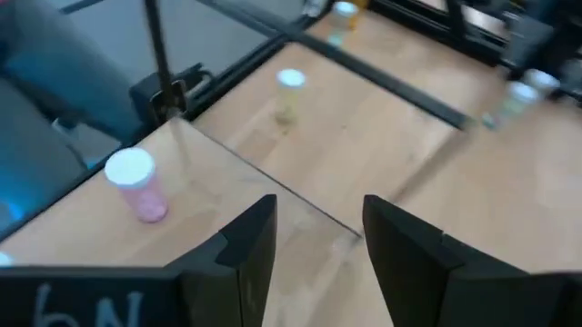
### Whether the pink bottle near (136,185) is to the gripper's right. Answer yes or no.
No.

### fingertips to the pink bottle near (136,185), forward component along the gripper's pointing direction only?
In the gripper's forward direction, the gap from the tips to the pink bottle near (136,185) measures 0.060 m.

